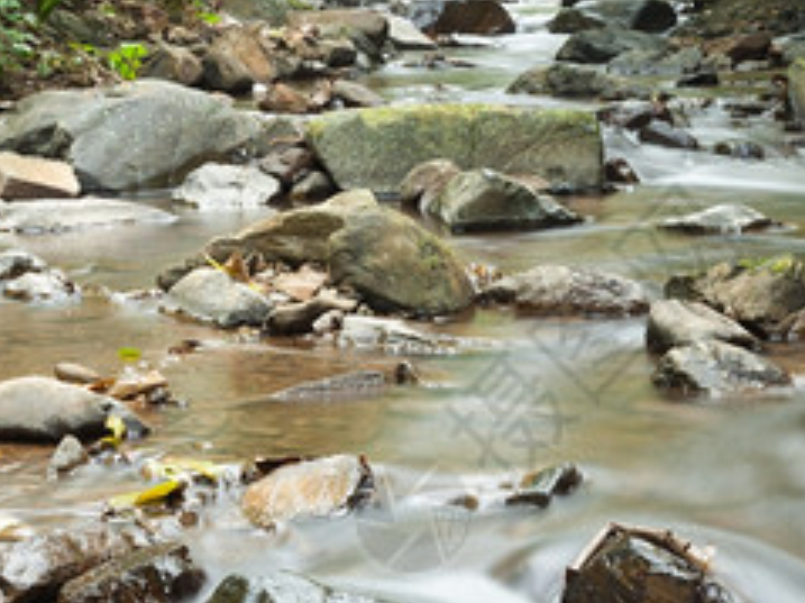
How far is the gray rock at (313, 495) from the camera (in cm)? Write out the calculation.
Opposite edges: (239, 503), (371, 475)
Real span ≈ 35.6 cm
Apparent span = √((371 - 239)² + (503 - 475)²) = 135 px
Focal length ≈ 1210 px
Distance = focal length · real span / apparent span = 1210 · 35.6 / 135 = 319.1 cm
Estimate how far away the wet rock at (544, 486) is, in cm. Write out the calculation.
Opposite edges: (504, 502), (583, 473)
Real span ≈ 23.2 cm
Apparent span = √((583 - 504)² + (502 - 473)²) = 84 px
Distance = focal length · real span / apparent span = 1210 · 23.2 / 84 = 334.2 cm
